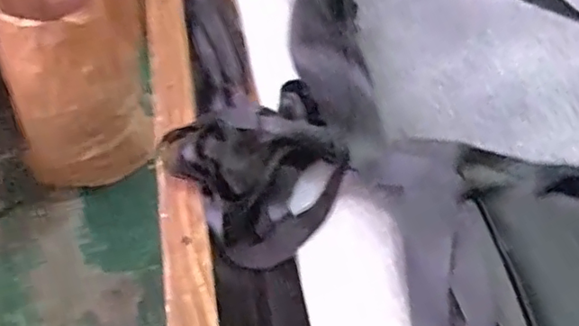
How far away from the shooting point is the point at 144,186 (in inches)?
67.44

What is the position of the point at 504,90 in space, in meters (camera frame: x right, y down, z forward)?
(0.210, -0.071, 0.584)

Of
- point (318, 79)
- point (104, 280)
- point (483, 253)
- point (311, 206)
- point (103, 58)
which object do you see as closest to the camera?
point (483, 253)

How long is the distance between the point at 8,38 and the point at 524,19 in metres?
1.06

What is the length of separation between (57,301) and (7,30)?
2.690 feet

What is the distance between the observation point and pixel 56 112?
151.2 cm

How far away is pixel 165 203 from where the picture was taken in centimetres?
49.9

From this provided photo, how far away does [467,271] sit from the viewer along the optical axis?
1.381ft

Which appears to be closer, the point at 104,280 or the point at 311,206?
the point at 311,206

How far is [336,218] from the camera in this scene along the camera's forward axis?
0.46 metres

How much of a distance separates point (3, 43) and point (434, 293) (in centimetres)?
119.0

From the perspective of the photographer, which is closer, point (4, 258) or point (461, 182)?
point (461, 182)

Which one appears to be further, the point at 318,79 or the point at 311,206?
the point at 318,79

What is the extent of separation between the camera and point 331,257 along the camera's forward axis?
1.476 ft

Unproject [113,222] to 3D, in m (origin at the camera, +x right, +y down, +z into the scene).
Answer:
(-0.525, 0.179, 1.705)

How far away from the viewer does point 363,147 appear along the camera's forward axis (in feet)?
1.61

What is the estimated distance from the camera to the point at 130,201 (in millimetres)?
1714

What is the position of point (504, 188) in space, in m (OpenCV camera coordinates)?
(0.163, 0.020, 0.454)

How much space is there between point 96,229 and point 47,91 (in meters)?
0.47

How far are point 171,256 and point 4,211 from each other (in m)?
1.53

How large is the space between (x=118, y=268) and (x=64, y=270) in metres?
0.17

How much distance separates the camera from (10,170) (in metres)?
1.79

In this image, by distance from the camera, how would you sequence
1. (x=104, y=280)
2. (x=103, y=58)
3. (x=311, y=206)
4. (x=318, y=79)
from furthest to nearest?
(x=104, y=280)
(x=103, y=58)
(x=318, y=79)
(x=311, y=206)
